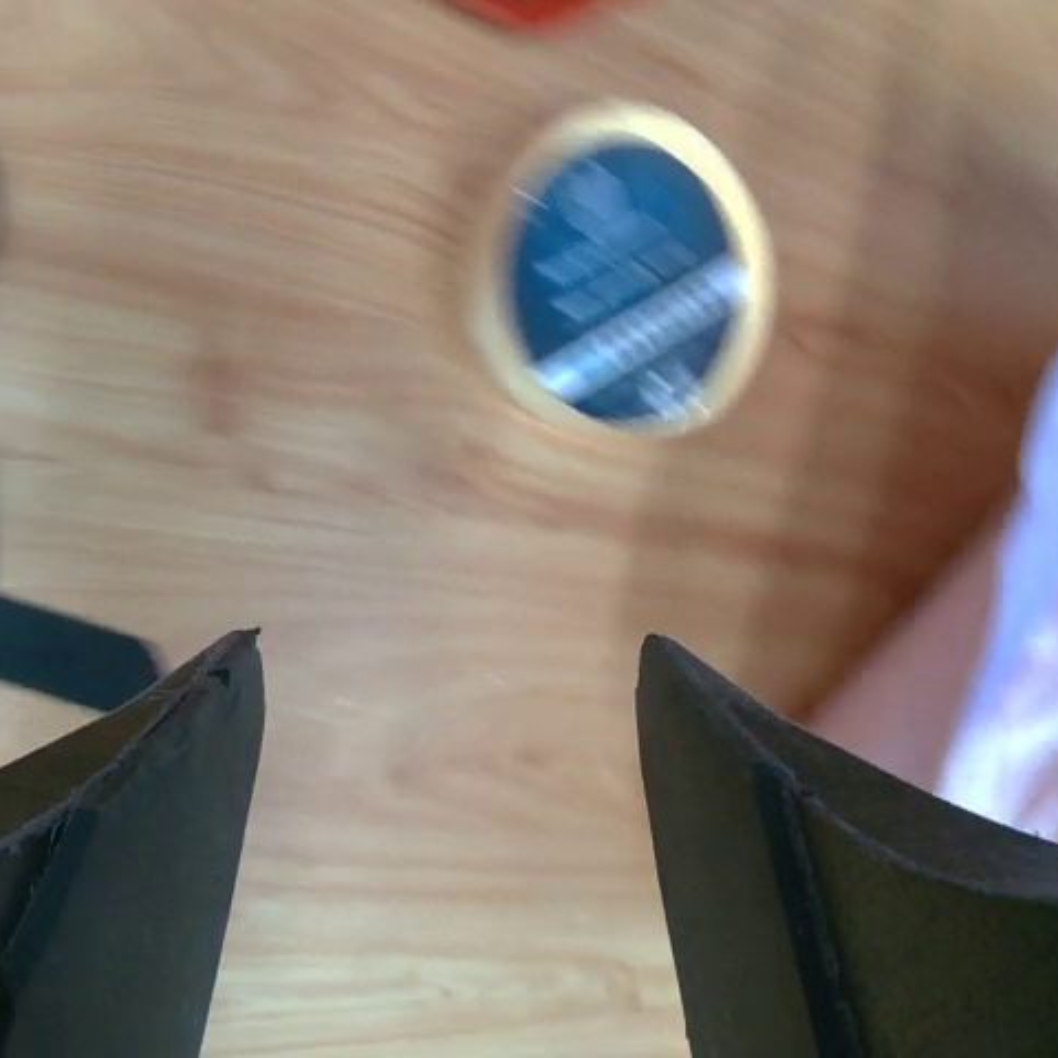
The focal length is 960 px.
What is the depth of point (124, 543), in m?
0.295
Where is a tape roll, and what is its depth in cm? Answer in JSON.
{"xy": [622, 263], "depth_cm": 31.6}
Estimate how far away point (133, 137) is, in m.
0.288
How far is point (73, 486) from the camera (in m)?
0.288
